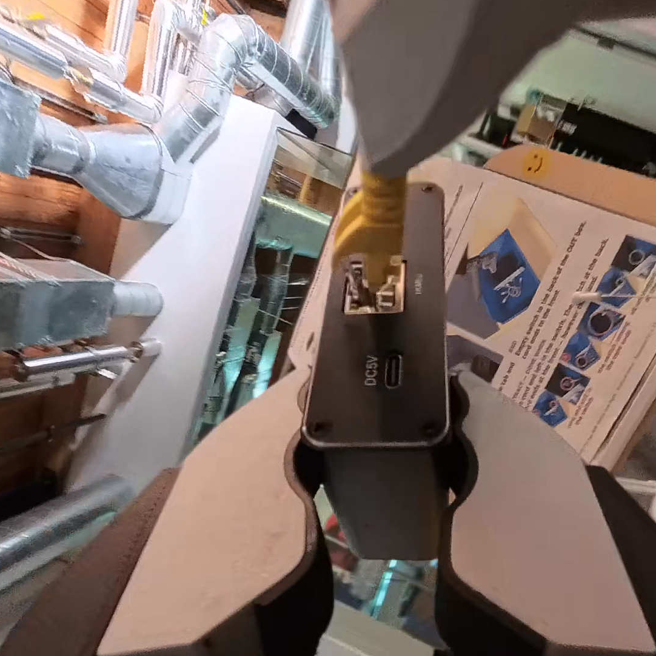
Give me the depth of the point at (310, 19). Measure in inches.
134.4 inches.
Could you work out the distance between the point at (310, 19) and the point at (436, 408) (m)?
3.808 meters.
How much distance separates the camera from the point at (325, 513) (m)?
4.565 meters.
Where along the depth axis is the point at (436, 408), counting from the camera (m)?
0.087 meters.
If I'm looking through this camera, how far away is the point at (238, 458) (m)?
0.095 meters.
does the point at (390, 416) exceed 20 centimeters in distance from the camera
No.
